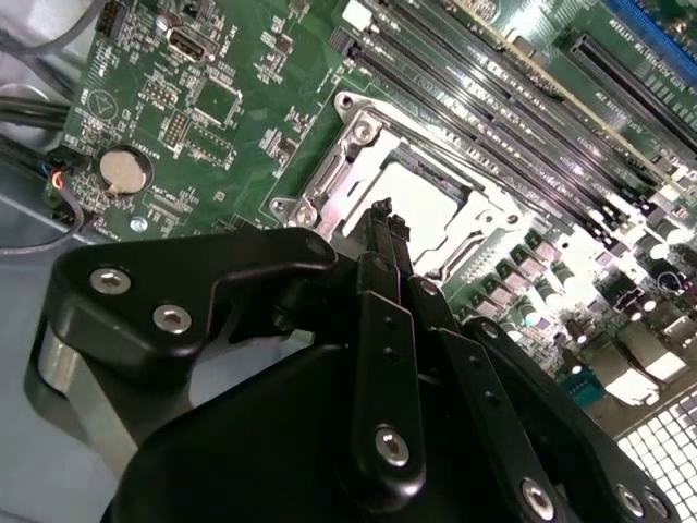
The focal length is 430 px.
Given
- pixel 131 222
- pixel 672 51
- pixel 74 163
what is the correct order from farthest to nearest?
pixel 131 222 → pixel 74 163 → pixel 672 51

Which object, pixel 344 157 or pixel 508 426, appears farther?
pixel 344 157

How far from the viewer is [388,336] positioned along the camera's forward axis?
8.8 centimetres

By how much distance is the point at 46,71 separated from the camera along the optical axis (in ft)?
0.616

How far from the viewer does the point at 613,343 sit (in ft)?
0.746

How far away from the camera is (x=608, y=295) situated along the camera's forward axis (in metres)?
0.219

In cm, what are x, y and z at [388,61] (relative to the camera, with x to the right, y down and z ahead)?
(1.6, -7.7, 16.7)

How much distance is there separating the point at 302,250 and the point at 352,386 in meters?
0.044

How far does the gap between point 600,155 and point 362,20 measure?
0.117m

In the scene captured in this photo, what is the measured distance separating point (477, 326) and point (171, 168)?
15.0cm

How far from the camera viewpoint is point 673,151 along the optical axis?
0.603 ft

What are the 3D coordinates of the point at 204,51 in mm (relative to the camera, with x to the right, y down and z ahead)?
(-53, -76, 157)

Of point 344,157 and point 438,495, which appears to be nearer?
point 438,495

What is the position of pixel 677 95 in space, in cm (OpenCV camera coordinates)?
(13.6, -6.7, 17.5)

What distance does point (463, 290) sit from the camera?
22.4cm

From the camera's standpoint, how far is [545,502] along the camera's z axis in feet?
0.212

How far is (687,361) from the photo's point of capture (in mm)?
213

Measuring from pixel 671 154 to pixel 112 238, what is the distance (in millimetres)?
261

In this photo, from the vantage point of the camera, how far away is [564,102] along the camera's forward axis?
174 millimetres

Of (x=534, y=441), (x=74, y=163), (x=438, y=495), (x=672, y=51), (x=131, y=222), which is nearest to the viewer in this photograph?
(x=438, y=495)

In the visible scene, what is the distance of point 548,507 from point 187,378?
2.40 inches

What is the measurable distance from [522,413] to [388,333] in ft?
0.127
